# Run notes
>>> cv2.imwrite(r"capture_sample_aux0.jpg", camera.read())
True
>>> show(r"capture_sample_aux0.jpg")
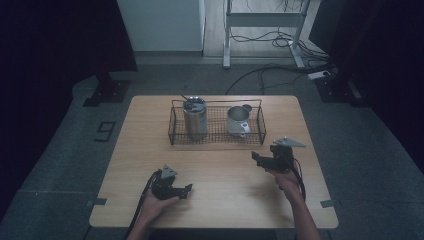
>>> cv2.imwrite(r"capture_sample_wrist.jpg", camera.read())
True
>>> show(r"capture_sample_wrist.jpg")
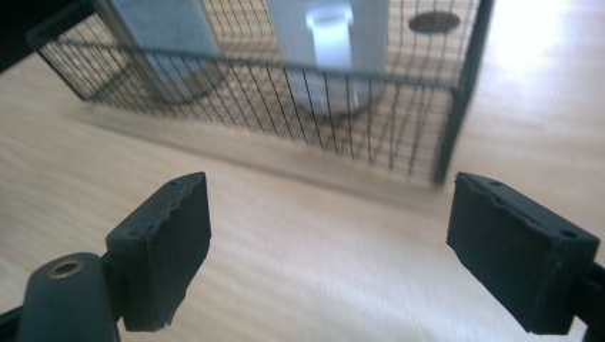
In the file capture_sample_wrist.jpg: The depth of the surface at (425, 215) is nineteen centimetres.
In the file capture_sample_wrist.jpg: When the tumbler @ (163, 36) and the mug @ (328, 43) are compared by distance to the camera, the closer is the mug.
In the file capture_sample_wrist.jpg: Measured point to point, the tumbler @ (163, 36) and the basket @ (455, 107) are twenty-three centimetres apart.
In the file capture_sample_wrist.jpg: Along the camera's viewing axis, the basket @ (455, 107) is fifteen centimetres out.
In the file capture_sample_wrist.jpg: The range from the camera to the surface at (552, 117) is twenty-two centimetres.
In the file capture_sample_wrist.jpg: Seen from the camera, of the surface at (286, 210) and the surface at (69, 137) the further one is the surface at (69, 137).
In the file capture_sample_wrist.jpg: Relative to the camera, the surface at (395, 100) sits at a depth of twenty-five centimetres.
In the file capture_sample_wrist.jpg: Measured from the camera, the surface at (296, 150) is twenty-four centimetres away.
